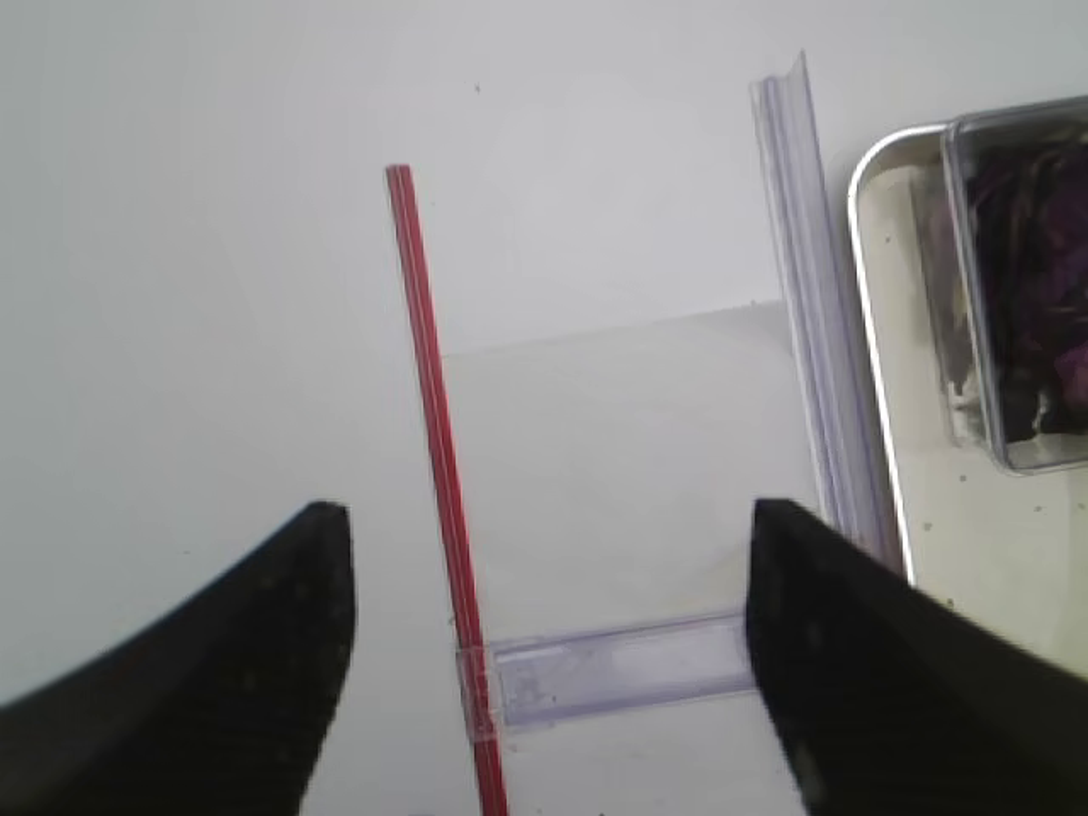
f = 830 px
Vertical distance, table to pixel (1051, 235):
2.8cm.
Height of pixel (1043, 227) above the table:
2.9cm.
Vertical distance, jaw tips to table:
24.2cm.
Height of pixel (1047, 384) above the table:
1.6cm.
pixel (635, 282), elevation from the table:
0.0cm.
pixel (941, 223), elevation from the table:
2.0cm.
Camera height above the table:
36.2cm.
